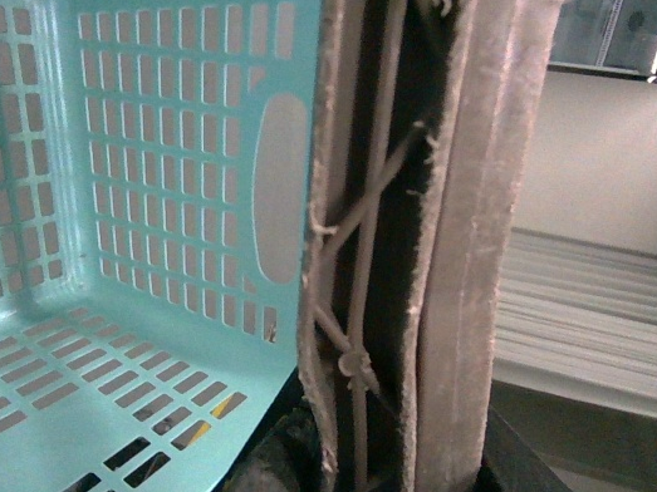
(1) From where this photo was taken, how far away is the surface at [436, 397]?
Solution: roughly 7.2 cm
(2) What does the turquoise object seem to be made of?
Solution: It seems to be made of plastic.
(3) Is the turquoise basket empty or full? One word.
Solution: Empty
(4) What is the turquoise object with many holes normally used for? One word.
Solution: Storage
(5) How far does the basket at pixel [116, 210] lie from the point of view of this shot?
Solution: roughly 33.7 cm
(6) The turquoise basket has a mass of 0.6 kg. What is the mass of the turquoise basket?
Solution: The turquoise basket has a mass of 0.6 kg.
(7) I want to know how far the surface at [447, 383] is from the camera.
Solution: roughly 7.2 cm
